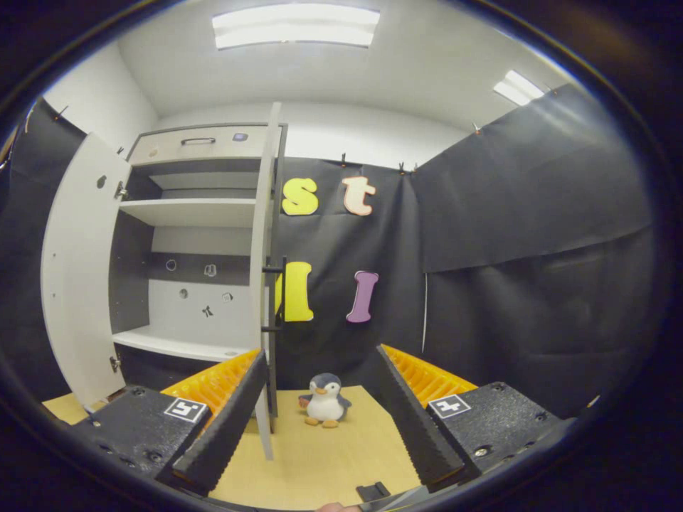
Query: If I'm looking through this camera, how far away is the toy penguin seen at 324,400? (in centimetres) Digits only.
Result: 64.1
Query: Give the depth of the point at 255,168 relative to the camera. (in centimetres) Digits only.
Result: 62.5
Query: How far would I have to move to get from the point at 309,380 to the toy penguin seen at 324,400 in a straight line? (in centimetres) Digits only.
Result: 39.8
Query: What's the z-distance of the point at 119,279 from the camera? (in centimetres) Digits only.
Result: 45.2
